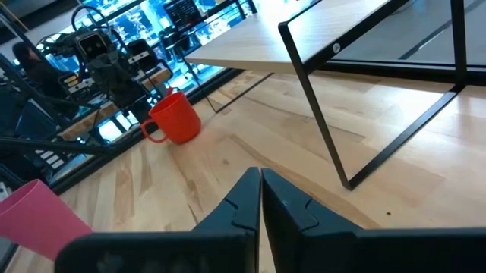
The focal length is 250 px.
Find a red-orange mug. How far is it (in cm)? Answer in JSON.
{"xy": [175, 120], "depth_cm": 50.9}
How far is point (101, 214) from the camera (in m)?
0.467
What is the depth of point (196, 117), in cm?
55.0
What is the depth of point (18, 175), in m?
0.636
